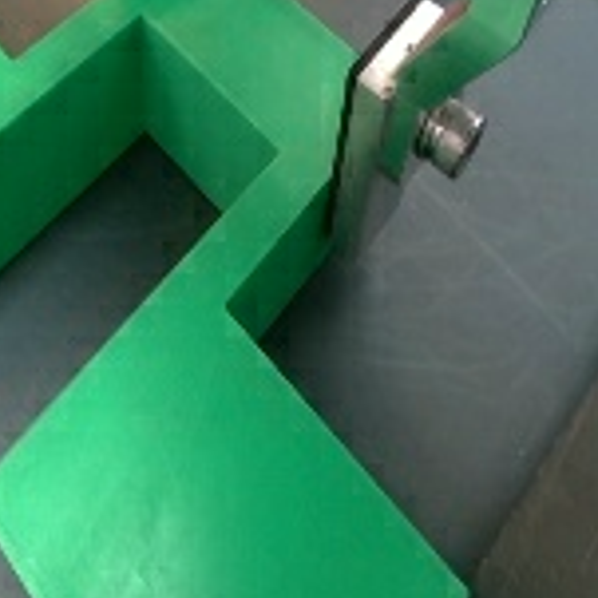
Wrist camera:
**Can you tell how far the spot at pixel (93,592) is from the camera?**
0.088 meters

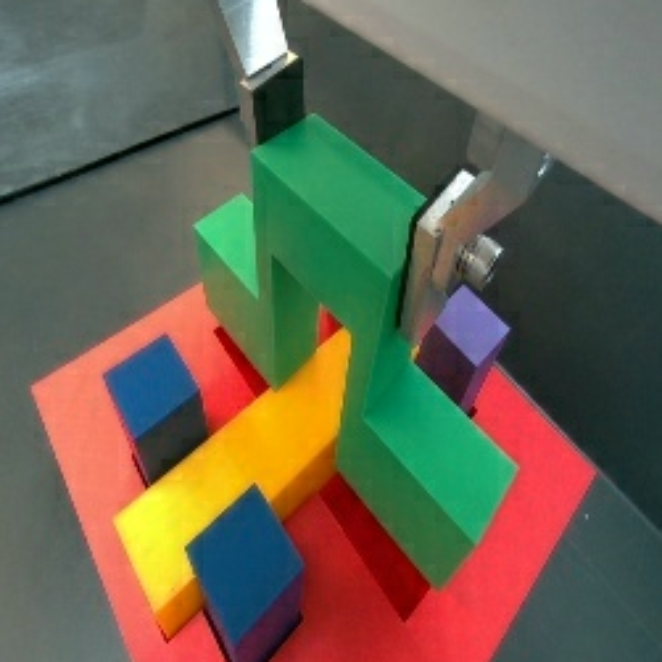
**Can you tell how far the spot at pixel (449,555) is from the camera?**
0.143 meters

